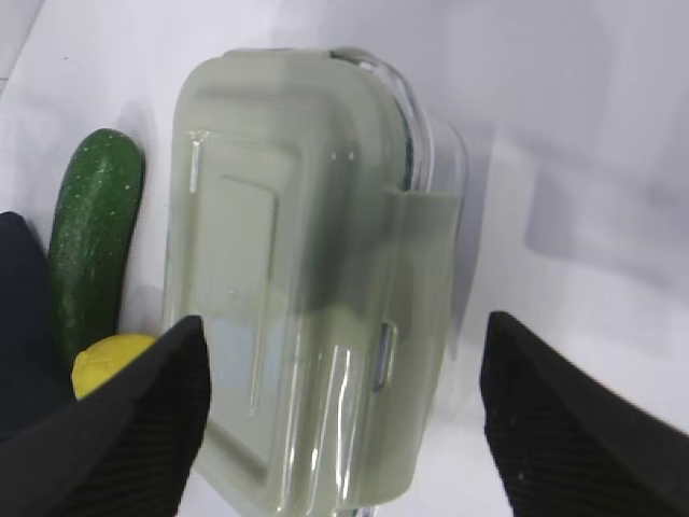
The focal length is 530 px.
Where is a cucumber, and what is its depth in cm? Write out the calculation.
Location: (95, 231)
Edge pixels: (69, 360), (112, 129)
Size in pixels = sqrt((112 - 69)**2 + (360 - 129)**2) = 235 px
Real size ~ 14.9 cm
Depth = focal length * real size / size in pixels = 530 * 14.9 / 235 = 33.6 cm
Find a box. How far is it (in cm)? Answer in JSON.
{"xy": [313, 280], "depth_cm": 13.0}
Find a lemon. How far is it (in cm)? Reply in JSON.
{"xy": [109, 357], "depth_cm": 27.8}
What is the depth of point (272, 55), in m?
0.14
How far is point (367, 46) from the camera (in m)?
0.19
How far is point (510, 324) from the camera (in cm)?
10.9
